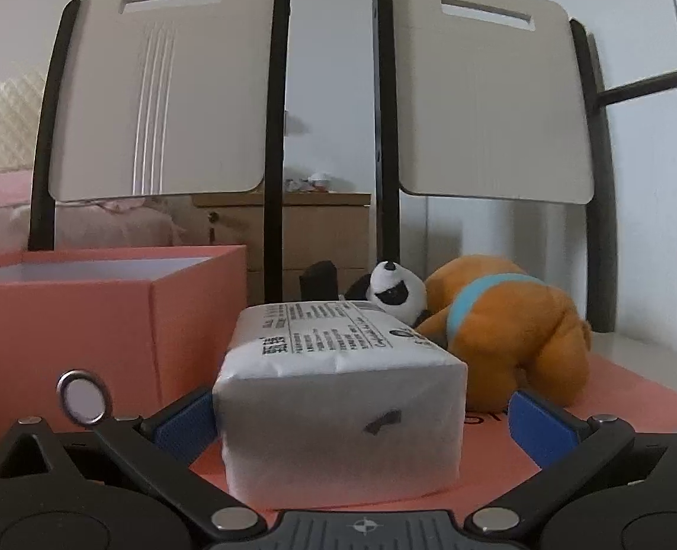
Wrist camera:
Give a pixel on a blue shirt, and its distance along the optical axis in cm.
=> blue shirt not visible
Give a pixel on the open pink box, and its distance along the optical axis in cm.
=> column 44, row 338, 15.2 cm
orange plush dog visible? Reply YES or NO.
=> YES
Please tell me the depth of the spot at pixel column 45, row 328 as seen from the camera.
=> approximately 15.1 cm
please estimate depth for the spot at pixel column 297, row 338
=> approximately 16.9 cm
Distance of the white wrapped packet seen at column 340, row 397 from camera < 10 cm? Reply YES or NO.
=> NO
